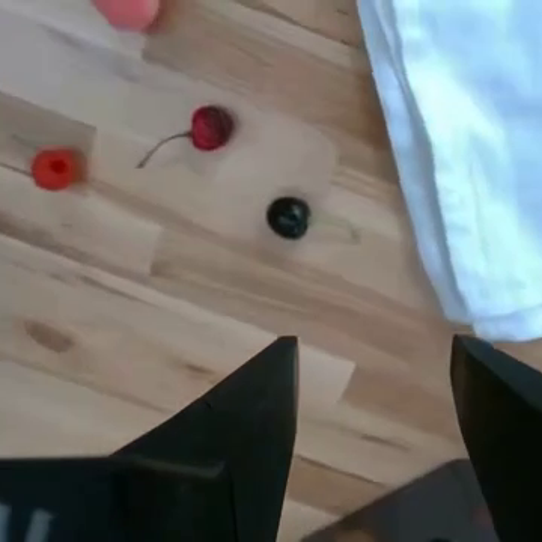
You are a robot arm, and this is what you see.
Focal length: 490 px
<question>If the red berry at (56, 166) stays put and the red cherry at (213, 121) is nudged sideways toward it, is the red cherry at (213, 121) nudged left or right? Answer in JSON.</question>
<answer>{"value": "left"}</answer>
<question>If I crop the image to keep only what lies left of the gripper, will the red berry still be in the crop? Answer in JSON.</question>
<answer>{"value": "yes"}</answer>
